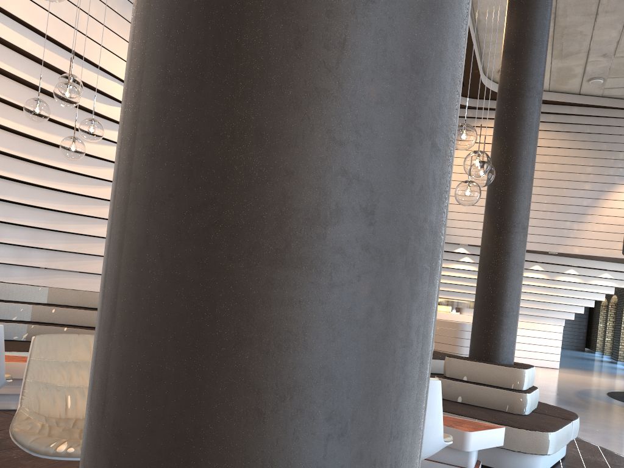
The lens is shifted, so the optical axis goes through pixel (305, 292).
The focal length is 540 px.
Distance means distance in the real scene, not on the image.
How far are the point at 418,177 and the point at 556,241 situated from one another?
12.8 meters

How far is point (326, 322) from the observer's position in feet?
1.48

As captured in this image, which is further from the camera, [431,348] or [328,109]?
[431,348]

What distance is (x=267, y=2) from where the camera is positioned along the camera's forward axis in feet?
1.46

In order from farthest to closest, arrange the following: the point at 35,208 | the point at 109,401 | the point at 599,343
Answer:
the point at 599,343
the point at 35,208
the point at 109,401

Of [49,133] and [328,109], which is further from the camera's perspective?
[49,133]

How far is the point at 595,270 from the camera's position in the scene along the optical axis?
12.9 metres

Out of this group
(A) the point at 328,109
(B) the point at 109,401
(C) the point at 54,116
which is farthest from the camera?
(C) the point at 54,116

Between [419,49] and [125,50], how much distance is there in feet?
17.0

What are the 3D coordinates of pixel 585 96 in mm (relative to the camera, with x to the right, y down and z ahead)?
(6092, -4252, 11682)

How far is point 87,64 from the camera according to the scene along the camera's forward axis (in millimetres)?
4613

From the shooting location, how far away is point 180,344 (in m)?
0.45

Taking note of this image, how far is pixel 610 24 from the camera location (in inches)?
350

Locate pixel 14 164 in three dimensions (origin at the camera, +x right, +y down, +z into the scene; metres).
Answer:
(-2.46, -1.08, 4.54)

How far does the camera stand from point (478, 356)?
4.58 meters

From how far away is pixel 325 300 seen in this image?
45cm

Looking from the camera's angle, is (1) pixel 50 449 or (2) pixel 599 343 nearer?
(1) pixel 50 449

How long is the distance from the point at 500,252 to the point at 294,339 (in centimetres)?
442

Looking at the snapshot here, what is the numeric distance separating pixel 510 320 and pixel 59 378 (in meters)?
3.49

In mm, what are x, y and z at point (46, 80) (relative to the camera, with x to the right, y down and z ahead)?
(-2104, -1716, 4361)

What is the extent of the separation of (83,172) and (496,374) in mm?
4053

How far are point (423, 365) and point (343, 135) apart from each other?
9.4 inches

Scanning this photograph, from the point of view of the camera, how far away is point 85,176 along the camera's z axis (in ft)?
16.7
